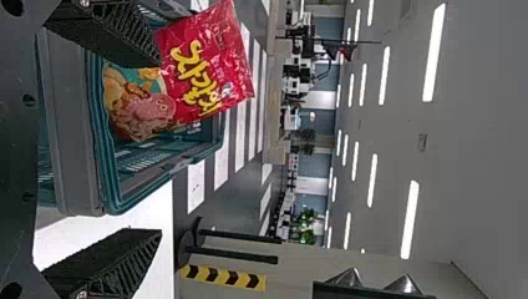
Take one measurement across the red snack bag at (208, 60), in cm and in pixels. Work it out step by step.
Actual size ≈ 12.6 cm
Opposite edges: (161, 73), (244, 51)
Size in pixels = sqrt((244 - 161)^2 + (73 - 51)^2) = 86 px
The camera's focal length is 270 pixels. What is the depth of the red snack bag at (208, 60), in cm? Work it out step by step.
Distance from the camera = focal length * actual size / size in pixels = 270 * 12.6 / 86 = 39.6 cm
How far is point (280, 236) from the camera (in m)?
9.357
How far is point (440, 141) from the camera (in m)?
3.322
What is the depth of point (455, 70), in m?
3.118
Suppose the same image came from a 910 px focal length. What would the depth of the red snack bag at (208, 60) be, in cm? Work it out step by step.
Distance from the camera = focal length * actual size / size in pixels = 910 * 12.6 / 86 = 133.3 cm
